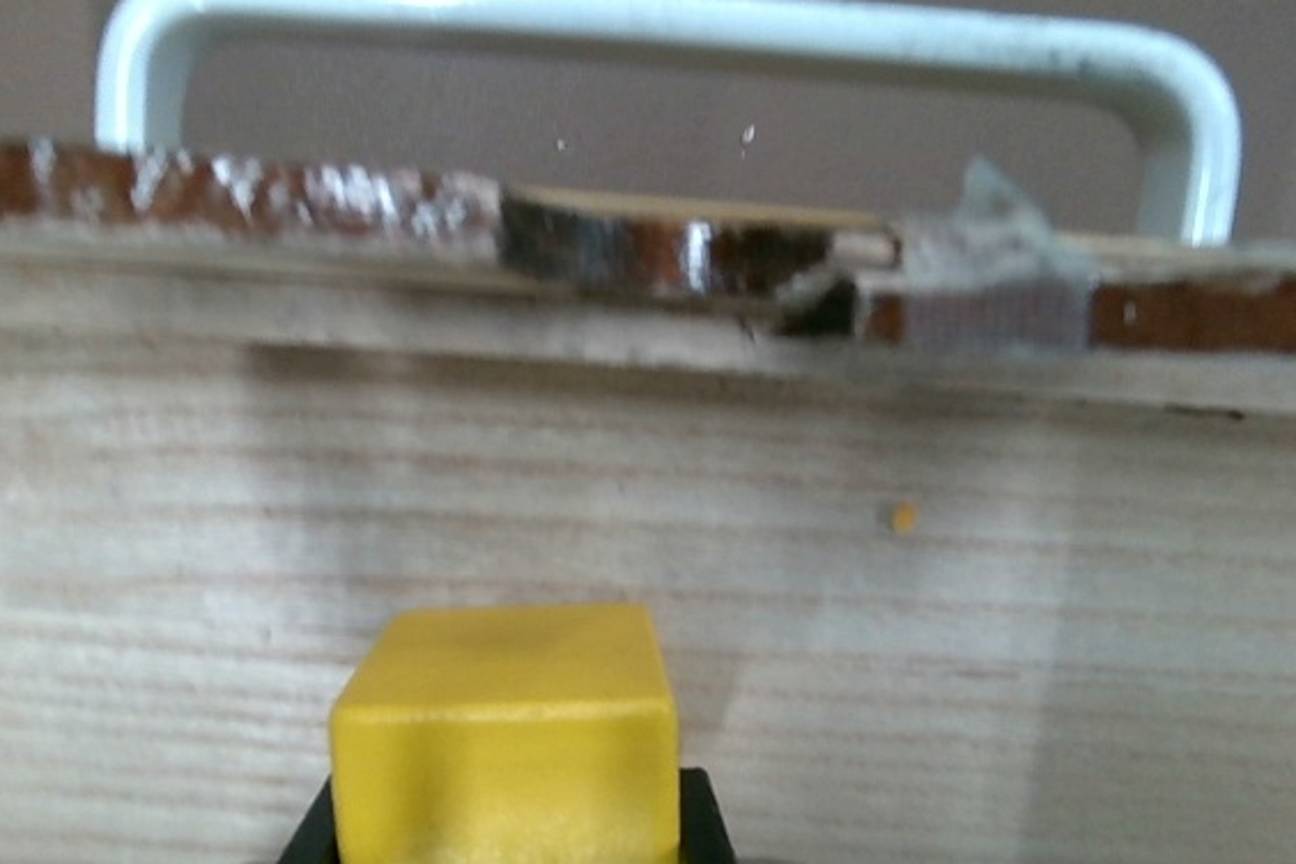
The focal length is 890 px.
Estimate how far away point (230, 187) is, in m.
0.09
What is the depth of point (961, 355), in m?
0.10
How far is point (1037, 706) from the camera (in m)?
0.18
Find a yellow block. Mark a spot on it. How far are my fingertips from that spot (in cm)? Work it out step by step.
Where the fingertips would meet: at (519, 810), depth ≈ 16.4 cm
Yellow block: at (506, 839), depth ≈ 12.7 cm
Ahead = object depth - fingertip depth = 12.7 - 16.4 = -3.7 cm
Right of the fingertips ≈ 0.1 cm
Down from the fingertips ≈ -0.9 cm
Total distance = √(ahead² + right² + down²) = √((-3.7)² + 0.1² + (-0.9)²) = 3.8 cm
